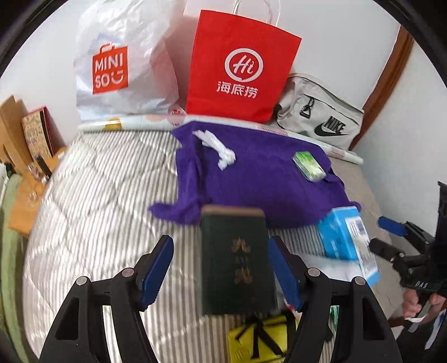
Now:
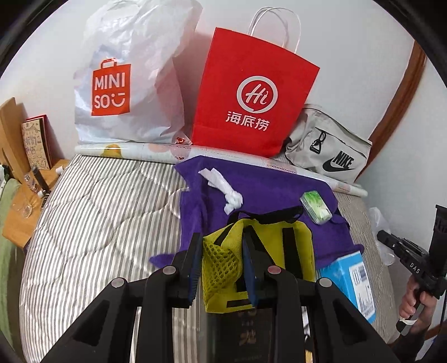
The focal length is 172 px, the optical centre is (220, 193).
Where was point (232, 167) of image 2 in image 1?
[225, 130]
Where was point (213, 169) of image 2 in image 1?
[206, 131]
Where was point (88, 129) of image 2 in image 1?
[89, 109]
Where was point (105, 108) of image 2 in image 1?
[105, 86]
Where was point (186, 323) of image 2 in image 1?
[183, 272]
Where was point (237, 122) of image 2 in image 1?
[227, 91]
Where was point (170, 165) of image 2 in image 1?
[167, 132]
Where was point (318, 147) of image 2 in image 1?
[308, 112]
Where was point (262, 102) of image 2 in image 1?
[249, 72]
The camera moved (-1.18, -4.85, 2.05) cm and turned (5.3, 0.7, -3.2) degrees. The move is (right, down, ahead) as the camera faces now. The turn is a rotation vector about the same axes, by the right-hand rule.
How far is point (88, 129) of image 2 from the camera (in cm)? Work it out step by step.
Same point in image 1: (89, 109)
Lens distortion: too large to triangulate
Depth by eye ≈ 25.6 cm
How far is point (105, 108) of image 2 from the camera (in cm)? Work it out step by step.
Same point in image 1: (105, 86)
Lens distortion: too large to triangulate
Depth by eye ≈ 22.3 cm
